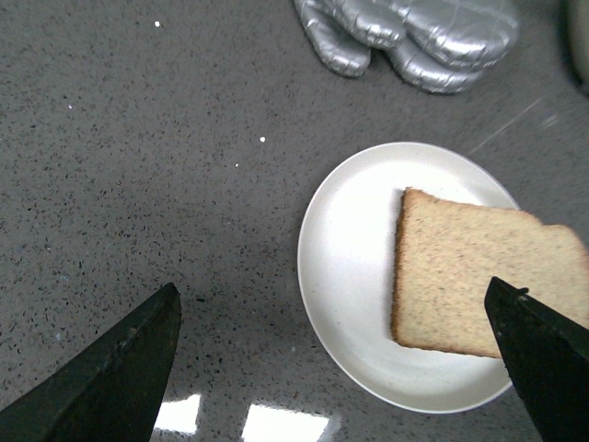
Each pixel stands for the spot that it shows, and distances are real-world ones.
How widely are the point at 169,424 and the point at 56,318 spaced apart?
0.296ft

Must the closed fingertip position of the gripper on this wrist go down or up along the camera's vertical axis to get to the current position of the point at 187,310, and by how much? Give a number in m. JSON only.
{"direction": "down", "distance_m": 0.034}

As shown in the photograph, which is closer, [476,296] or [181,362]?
[181,362]

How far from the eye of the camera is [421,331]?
23.7 cm

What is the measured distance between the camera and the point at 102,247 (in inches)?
9.03

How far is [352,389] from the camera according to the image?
0.765 feet

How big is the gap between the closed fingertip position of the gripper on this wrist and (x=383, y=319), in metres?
0.16

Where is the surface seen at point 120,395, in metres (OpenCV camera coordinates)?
(-0.034, 0.033, 0.072)

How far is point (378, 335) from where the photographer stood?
0.24m

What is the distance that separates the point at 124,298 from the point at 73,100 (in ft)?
0.47

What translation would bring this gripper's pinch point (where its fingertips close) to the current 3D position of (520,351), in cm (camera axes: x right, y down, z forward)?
(4.3, 1.1, -1.6)

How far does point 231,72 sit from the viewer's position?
0.943 ft

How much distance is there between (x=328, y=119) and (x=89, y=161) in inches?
6.93

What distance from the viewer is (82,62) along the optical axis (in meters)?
0.27

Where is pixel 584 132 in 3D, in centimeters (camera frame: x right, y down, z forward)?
(27.9, -9.0, 34.9)

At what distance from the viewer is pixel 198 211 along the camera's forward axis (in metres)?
0.25

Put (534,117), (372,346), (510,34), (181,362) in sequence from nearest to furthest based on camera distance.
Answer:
(181,362) → (372,346) → (510,34) → (534,117)

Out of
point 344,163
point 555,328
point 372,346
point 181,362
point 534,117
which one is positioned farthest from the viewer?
point 534,117

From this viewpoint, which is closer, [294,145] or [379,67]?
[294,145]

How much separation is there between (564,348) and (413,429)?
0.628ft

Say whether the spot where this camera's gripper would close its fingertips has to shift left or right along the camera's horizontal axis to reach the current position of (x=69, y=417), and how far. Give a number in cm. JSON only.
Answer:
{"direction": "left", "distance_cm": 4.7}

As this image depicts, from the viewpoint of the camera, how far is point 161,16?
0.29m

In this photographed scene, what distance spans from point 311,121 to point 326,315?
5.88 inches

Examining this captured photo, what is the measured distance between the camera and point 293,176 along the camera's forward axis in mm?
271

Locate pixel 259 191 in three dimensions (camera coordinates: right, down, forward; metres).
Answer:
(-0.025, -0.025, 0.261)

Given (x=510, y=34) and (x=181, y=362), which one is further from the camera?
(x=510, y=34)

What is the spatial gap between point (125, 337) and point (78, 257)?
0.582 ft
